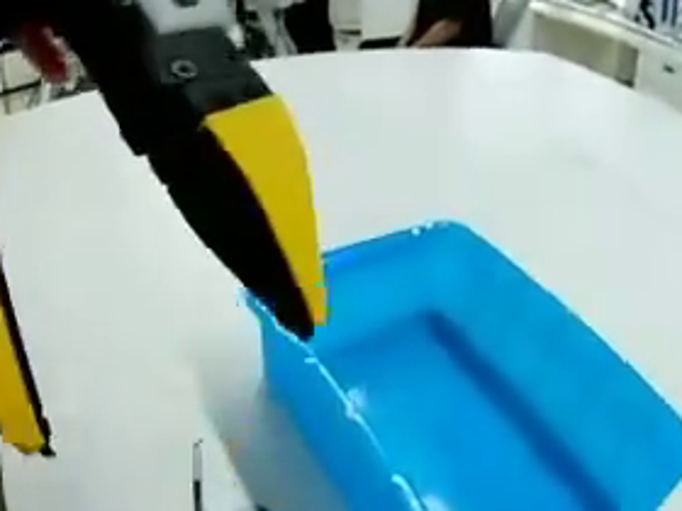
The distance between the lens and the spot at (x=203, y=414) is 8.4 in.
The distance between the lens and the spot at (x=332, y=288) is 9.3 in.
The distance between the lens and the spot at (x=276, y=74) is 28.1 in.
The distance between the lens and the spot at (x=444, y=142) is 20.1 in.
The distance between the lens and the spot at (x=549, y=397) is 8.5 in.
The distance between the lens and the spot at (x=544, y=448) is 8.2 in.
